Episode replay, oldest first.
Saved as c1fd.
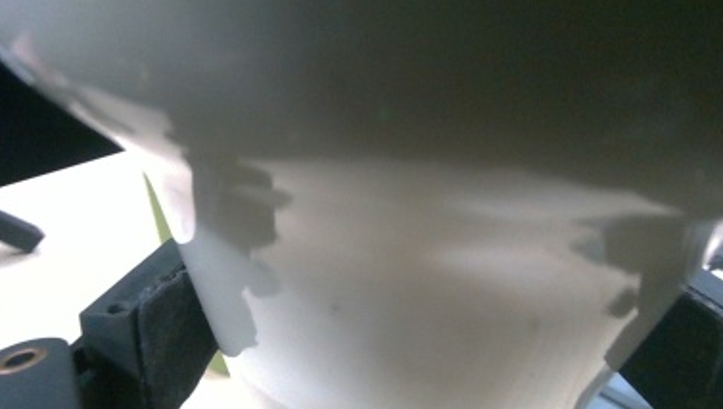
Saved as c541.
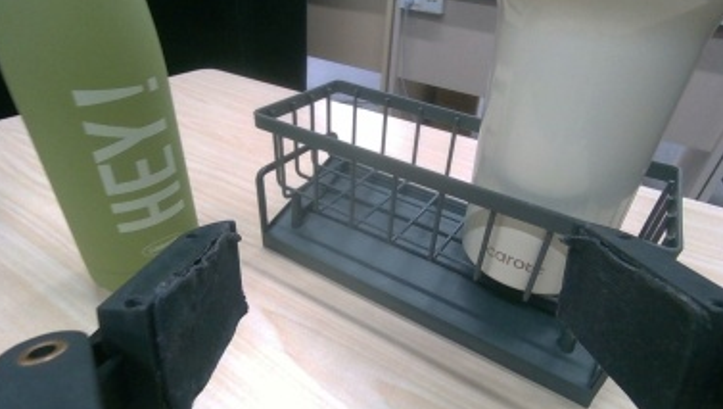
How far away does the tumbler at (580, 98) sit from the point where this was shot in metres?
Close to 0.163 m.
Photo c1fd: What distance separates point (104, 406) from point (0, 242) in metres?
They're about 0.376 m apart.
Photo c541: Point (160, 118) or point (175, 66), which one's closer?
That's point (160, 118).
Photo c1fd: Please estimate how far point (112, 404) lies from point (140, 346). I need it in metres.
Best guess: 0.011 m.
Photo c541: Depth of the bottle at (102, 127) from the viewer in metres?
Maybe 0.199 m.
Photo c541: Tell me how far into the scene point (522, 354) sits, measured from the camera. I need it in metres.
Estimated at 0.225 m.
